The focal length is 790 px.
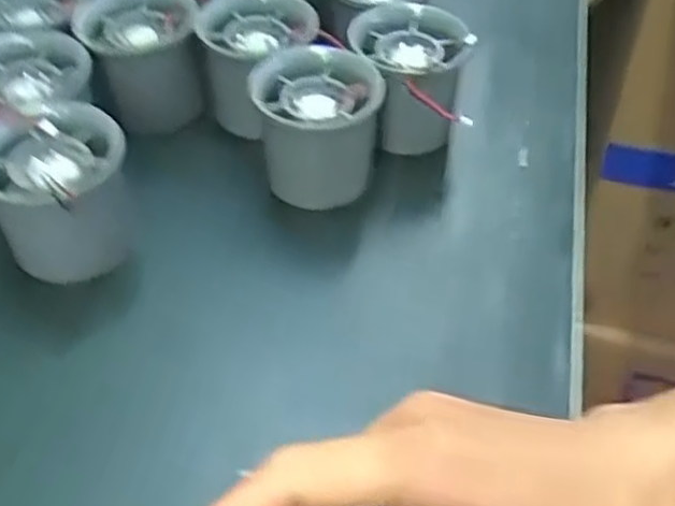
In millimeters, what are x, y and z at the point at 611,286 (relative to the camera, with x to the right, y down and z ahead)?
(233, 28, 661)

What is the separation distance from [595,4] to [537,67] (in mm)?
85

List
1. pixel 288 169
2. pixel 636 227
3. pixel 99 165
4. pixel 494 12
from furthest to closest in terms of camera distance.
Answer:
pixel 636 227 → pixel 494 12 → pixel 288 169 → pixel 99 165

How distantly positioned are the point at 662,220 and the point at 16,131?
17.87 inches

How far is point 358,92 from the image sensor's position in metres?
0.337

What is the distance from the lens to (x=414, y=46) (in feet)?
1.204

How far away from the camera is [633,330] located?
69.4 cm

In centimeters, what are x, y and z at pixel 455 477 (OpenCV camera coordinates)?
(3.0, 5.7, 20.2)

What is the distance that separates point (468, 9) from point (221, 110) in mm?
172

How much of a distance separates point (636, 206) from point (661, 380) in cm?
20.4

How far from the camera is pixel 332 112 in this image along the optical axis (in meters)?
0.334

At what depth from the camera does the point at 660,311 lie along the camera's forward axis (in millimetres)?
672

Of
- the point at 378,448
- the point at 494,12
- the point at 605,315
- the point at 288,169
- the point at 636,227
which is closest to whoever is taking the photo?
the point at 378,448

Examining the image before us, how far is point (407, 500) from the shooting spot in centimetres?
20.5

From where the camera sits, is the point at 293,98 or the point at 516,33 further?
the point at 516,33

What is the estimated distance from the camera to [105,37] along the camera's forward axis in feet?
1.208

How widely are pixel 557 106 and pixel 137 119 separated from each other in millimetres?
330

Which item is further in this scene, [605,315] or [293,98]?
[605,315]

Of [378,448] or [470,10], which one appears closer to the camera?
[378,448]

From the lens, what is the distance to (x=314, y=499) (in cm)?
20.6

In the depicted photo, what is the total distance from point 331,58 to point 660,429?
202 millimetres

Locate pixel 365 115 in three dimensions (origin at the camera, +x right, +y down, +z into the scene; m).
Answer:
(0.012, -0.058, 0.327)

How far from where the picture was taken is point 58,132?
1.034ft
